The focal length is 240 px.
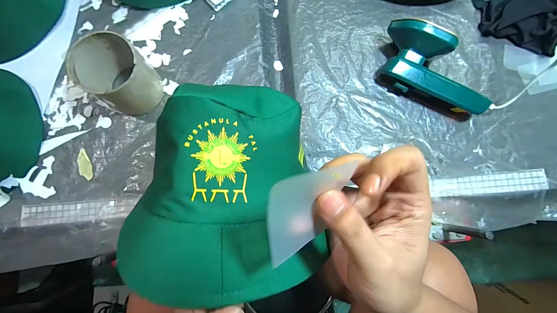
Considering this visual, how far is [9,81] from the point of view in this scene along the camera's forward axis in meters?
0.382

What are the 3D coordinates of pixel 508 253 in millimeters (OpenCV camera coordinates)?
(1133, 480, 1196)

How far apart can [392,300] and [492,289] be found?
1357 mm

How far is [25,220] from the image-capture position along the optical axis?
373 millimetres

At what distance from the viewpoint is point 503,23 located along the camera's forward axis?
398 mm

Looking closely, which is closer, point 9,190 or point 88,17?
point 9,190

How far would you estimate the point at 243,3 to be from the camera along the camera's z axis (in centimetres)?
42.8

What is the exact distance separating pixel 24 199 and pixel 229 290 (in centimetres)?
41.5

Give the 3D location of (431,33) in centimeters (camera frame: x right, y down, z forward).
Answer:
(21.9, -17.7, 34.7)

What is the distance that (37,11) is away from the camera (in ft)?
1.299

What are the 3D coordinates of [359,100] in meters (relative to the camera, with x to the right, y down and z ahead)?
(0.135, -0.094, 0.405)

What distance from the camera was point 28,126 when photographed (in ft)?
1.245

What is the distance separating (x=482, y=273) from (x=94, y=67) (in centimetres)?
160.3

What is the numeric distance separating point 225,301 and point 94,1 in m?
0.537

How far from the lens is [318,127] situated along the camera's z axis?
1.283 feet

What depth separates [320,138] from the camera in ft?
1.275

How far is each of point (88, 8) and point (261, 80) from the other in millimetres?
330

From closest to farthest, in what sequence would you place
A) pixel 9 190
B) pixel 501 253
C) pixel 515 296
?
pixel 9 190 < pixel 515 296 < pixel 501 253

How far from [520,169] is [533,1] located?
0.271 m

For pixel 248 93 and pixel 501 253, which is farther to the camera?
pixel 501 253

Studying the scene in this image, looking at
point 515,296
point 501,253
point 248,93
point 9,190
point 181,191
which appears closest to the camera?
point 181,191

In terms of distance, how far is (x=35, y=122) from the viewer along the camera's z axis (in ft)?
1.269

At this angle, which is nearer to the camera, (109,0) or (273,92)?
(273,92)
